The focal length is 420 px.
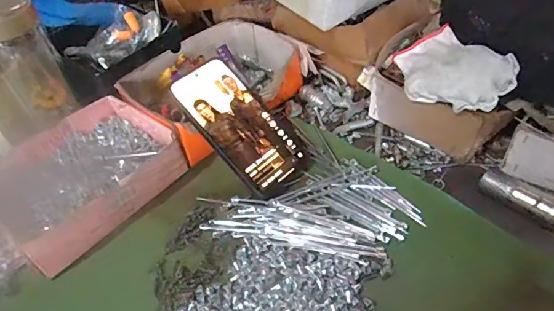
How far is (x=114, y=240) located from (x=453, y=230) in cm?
32.9

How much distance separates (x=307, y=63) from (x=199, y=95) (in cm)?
15.2

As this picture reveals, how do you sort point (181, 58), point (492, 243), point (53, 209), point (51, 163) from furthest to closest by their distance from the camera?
point (181, 58), point (51, 163), point (53, 209), point (492, 243)

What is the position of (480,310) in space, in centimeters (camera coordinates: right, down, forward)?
(16.8, 12.8, 34.7)

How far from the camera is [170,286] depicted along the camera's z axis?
376mm

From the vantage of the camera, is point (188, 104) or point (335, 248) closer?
point (335, 248)

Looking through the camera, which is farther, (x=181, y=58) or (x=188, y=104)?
(x=181, y=58)

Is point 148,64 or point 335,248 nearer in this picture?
point 335,248

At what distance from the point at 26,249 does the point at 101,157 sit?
0.426 feet

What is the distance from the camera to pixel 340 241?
389 mm

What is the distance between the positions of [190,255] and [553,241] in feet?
1.097

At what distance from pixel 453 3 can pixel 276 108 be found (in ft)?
0.767

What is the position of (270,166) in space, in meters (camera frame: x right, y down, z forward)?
(-0.007, 0.011, 0.440)

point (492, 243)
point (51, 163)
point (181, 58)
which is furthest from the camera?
point (181, 58)

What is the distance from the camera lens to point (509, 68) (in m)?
0.388

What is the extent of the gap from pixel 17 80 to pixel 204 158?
8.42 inches

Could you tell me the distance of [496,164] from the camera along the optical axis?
1.448 ft

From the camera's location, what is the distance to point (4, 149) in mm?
505

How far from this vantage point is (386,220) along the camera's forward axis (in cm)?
40.1

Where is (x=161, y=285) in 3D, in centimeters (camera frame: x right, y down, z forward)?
(-10.4, 11.7, 37.8)

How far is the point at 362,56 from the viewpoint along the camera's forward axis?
0.483 m

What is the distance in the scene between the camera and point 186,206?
0.445m

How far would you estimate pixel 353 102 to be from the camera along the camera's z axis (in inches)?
20.08
